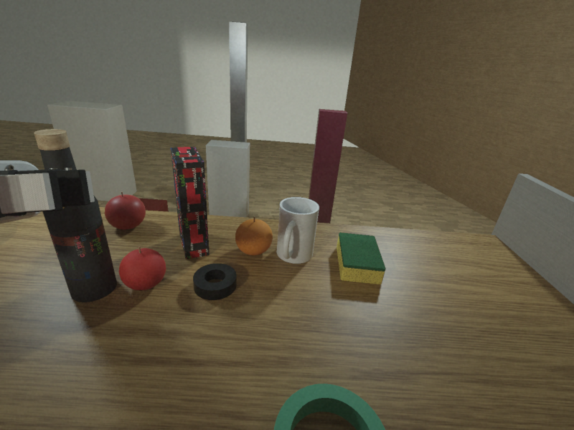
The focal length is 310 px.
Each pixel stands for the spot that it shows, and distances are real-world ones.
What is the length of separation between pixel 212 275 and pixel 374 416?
0.977ft

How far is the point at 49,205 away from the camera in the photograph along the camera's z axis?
0.623 feet

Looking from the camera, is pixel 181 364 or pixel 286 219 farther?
pixel 286 219

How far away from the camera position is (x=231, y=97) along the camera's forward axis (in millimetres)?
2611

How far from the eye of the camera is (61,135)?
0.347 meters

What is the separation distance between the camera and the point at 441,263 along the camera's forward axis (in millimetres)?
580

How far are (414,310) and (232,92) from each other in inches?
99.37

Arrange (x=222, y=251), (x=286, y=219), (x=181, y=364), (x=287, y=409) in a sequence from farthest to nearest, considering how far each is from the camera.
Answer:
1. (x=222, y=251)
2. (x=286, y=219)
3. (x=181, y=364)
4. (x=287, y=409)

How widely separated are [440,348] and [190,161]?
0.439 metres

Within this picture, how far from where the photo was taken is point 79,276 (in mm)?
409

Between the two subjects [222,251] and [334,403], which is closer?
[334,403]

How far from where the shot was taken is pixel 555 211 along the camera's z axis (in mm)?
547

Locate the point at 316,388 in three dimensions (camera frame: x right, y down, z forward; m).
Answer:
(0.030, 0.180, 0.317)

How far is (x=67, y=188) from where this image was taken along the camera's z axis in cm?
22.0

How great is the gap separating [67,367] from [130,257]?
14.6 cm

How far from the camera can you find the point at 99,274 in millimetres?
423

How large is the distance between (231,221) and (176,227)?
0.372 feet

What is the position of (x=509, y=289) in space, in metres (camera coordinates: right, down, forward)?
(0.383, 0.128, 0.525)

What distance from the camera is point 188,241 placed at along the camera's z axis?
52.0 centimetres

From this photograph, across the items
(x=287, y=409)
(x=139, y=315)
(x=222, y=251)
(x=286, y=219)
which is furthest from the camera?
(x=222, y=251)

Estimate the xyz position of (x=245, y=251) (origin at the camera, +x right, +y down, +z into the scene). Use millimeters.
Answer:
(-72, 64, 535)

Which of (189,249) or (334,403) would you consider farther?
(189,249)

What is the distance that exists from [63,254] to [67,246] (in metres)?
0.016
